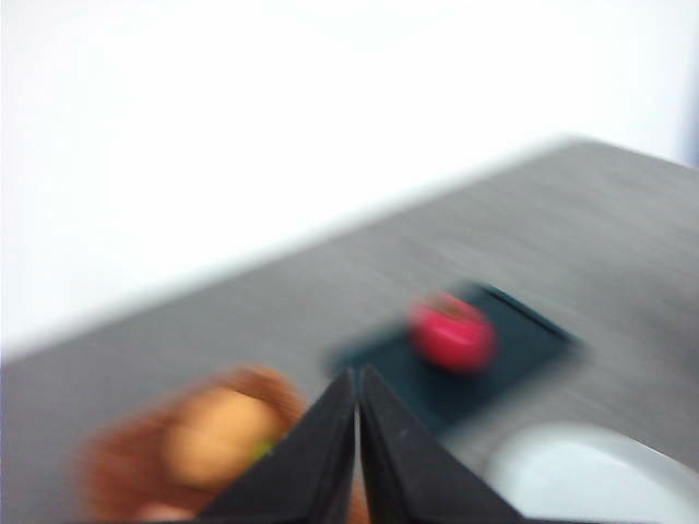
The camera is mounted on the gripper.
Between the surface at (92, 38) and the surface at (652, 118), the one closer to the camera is the surface at (92, 38).
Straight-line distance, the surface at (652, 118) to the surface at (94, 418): 1.308m.
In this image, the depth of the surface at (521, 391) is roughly 0.541m.
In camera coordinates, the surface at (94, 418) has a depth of 0.545m.
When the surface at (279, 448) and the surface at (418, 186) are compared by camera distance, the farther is the surface at (418, 186).
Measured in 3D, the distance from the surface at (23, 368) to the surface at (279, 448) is 0.678m.
